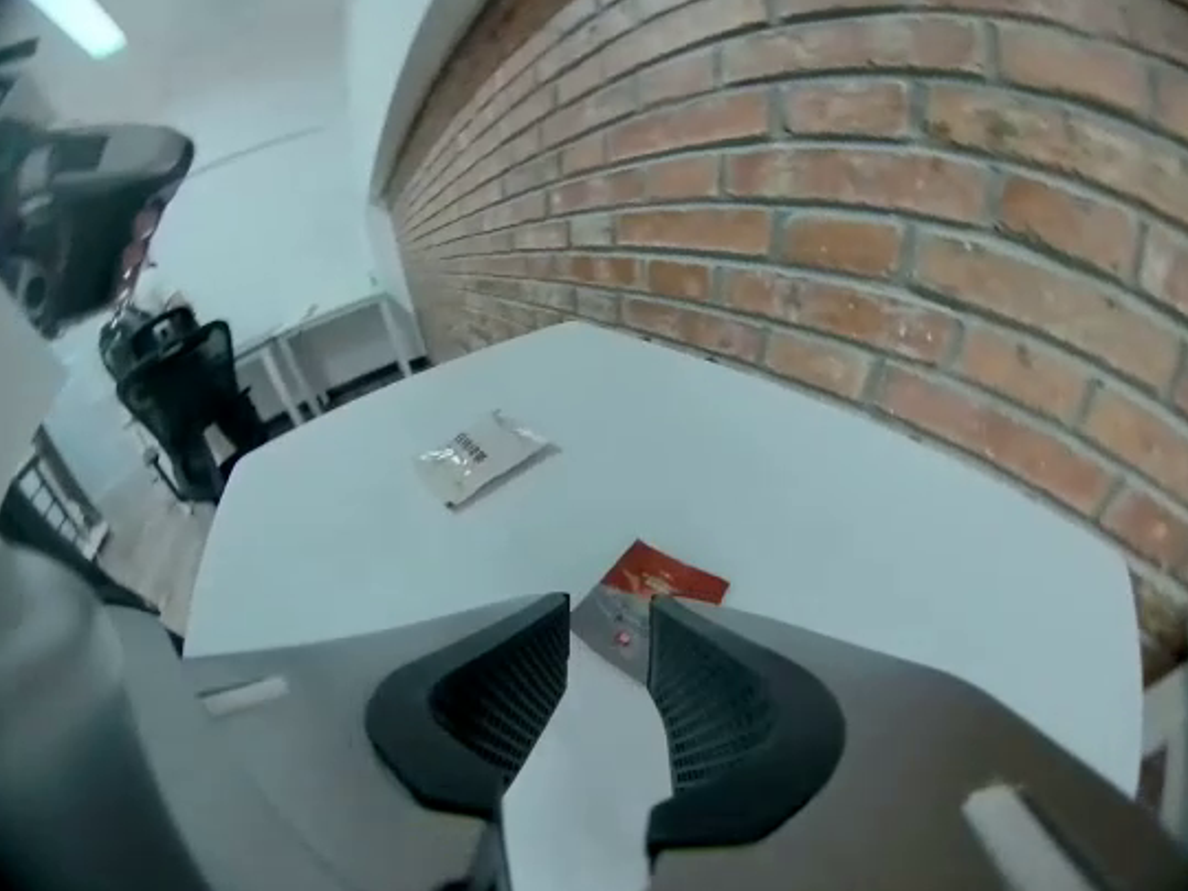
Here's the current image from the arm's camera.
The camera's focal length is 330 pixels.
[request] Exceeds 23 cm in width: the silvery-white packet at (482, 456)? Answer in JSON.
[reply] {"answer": false}
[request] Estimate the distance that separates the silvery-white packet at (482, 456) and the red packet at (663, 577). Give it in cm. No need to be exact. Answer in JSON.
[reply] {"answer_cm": 17}
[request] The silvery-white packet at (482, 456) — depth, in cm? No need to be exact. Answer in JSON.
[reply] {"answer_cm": 26}
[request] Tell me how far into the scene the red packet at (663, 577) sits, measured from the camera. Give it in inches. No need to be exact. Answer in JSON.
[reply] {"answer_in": 7}
